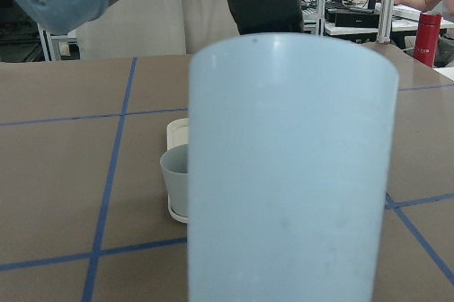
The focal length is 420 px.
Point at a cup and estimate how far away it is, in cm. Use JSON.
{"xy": [292, 110], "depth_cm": 12.4}
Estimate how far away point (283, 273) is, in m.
0.12
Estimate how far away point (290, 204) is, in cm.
12.5
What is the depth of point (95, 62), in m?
1.16
